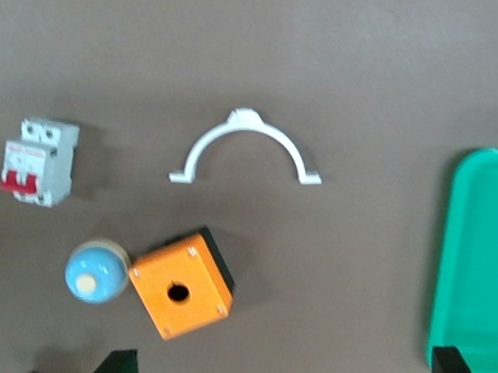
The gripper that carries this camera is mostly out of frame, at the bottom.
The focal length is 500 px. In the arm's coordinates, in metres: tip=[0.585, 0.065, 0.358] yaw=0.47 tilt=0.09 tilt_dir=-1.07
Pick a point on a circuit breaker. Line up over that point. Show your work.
Circuit breaker: at (36, 174)
Going straight down, the gripper lands at: (303, 163)
Gap right in the picture ≈ -0.242 m
Gap up in the picture ≈ 0.003 m
Picture right, in the arm's axes = (cos(yaw), sin(yaw)) = (cos(0.47), sin(0.47)) = (0.892, 0.453)
Picture up, in the arm's axes = (-sin(yaw), cos(yaw)) = (-0.453, 0.892)
Move = gap right × picture right + gap up × picture up = -0.242 × (0.892, 0.453) + 0.003 × (-0.453, 0.892) = (-0.217, -0.107) m
Goal = tip + move = (0.585, 0.065) + (-0.217, -0.107) = (0.368, -0.042) m
Length of the move = √((-0.217)² + (-0.107)²) = 0.242 m
Lined up before the move (within 0.02 m)? 0.242 ≥ 0.02, so no
